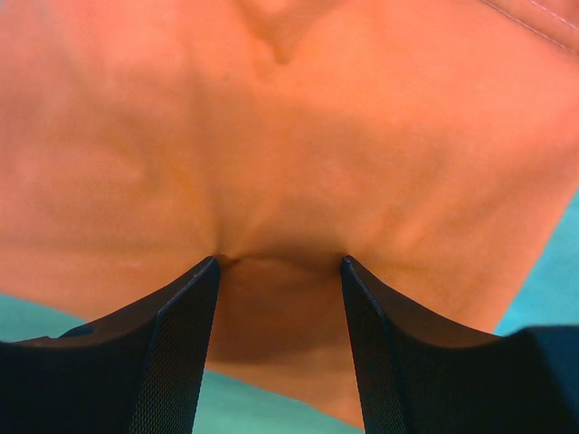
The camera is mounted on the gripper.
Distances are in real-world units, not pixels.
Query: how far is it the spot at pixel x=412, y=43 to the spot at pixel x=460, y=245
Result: Around 3.2 in.
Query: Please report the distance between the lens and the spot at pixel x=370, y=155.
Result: That's 5.5 in.
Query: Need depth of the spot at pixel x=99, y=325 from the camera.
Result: It's roughly 3.2 in from the lens.
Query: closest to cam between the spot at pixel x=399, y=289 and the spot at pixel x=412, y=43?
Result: That's the spot at pixel x=412, y=43.
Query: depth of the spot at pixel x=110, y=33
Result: It's 5.2 in away.
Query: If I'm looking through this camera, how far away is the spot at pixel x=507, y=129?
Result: It's 5.4 in away.
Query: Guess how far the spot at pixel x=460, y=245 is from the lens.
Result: About 5.8 in from the camera.
